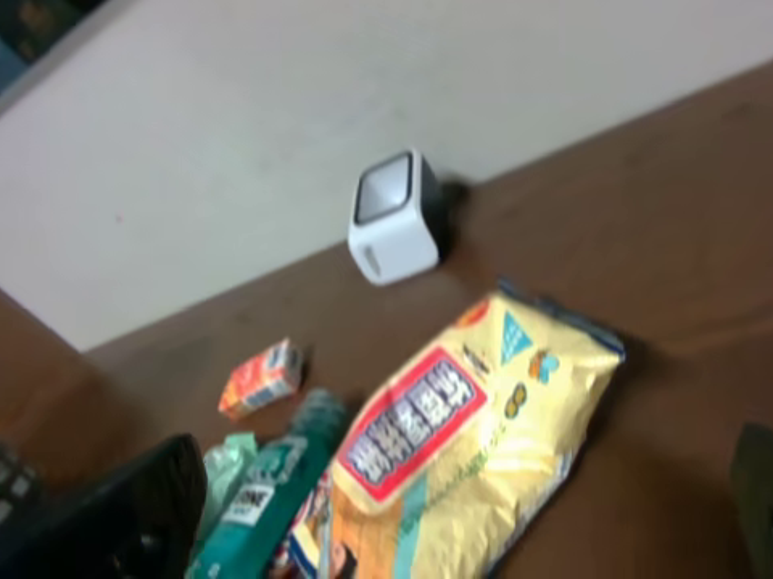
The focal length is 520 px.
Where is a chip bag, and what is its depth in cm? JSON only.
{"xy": [450, 467], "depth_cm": 26.8}
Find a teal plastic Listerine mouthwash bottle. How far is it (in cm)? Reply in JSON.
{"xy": [285, 472], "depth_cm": 31.8}
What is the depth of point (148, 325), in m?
0.892
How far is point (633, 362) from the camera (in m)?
0.308
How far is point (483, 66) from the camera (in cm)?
55.4
